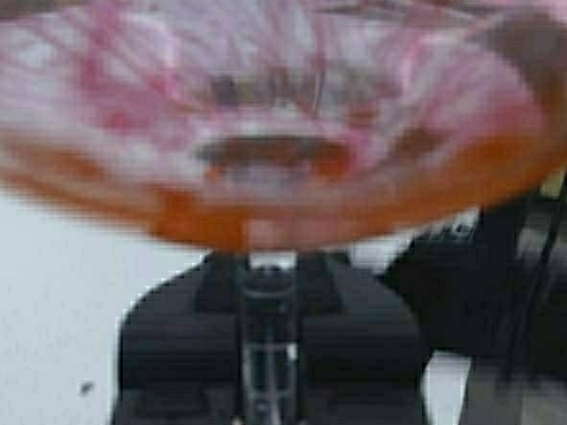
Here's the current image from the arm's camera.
Estimate, in the real 3D scene, the distance from the point at (x=31, y=311) to the point at (x=109, y=384). Use a full sentence.
Answer:
The distance of the point at (x=31, y=311) from the point at (x=109, y=384) is about 11.7 centimeters.
Estimate the distance between the camera and the point at (x=78, y=379). Use a full sentence.
Answer:
The distance from the camera to the point at (x=78, y=379) is 46.6 centimeters.
Check which of the point at (x=41, y=291) and the point at (x=109, y=384) is farther from the camera. Use a full sentence.
Answer:
Between the point at (x=41, y=291) and the point at (x=109, y=384), the object deeper in the scene is the point at (x=41, y=291).
Between the point at (x=82, y=368) and the point at (x=15, y=259), what's closest to the camera? Use a full sentence.
Answer:
Between the point at (x=82, y=368) and the point at (x=15, y=259), the one more in the foreground is the point at (x=82, y=368).
What is the distance between the camera and the point at (x=62, y=404)? Use a full sentence.
Answer:
The depth of the point at (x=62, y=404) is 44.1 centimeters.
So how far away from us is the point at (x=31, y=311) in this picture? Use a full sentence.
Answer:
Relative to the camera, the point at (x=31, y=311) sits at a depth of 53.4 centimeters.
From the point at (x=78, y=379), how far is the point at (x=82, y=368)? Use a full sentence.
Answer:
The 3D distance between the point at (x=78, y=379) and the point at (x=82, y=368) comes to 1.3 centimeters.
